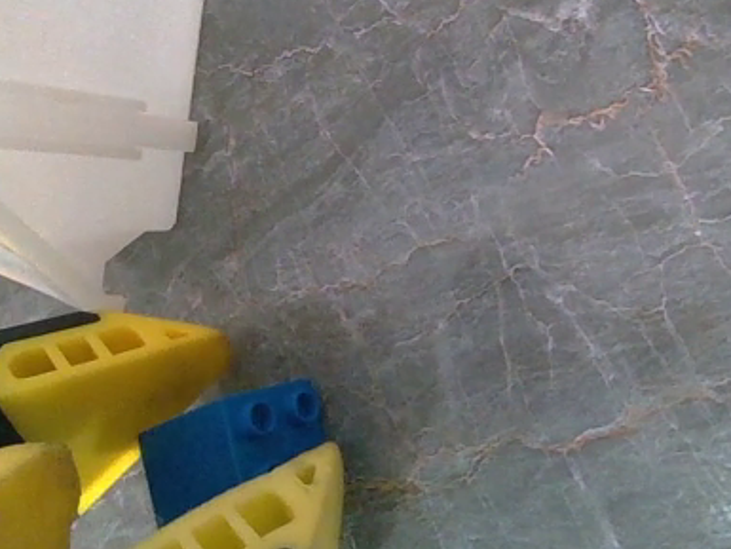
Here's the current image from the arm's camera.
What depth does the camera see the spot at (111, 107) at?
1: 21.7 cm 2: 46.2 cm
1
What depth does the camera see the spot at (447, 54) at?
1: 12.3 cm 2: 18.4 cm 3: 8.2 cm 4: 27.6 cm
2
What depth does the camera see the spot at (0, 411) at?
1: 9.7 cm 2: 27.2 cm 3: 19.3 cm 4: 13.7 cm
3
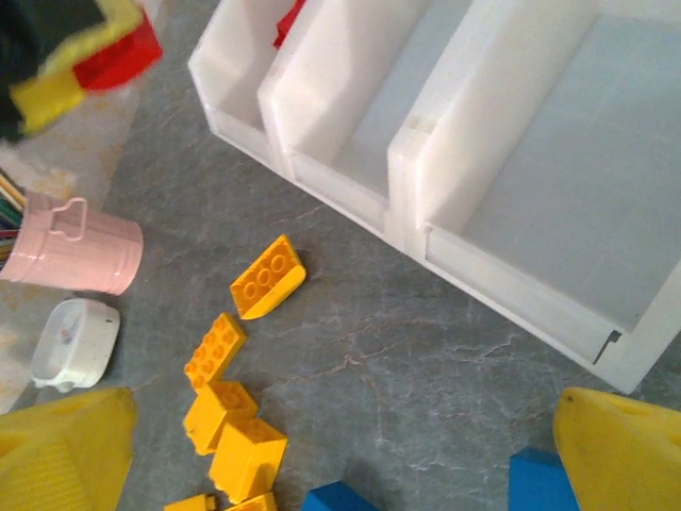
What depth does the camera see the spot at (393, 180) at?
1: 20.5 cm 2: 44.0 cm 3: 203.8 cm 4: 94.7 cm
1
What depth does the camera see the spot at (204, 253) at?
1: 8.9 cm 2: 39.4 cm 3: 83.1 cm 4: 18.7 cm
2
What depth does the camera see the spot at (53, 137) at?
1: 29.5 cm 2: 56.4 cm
2
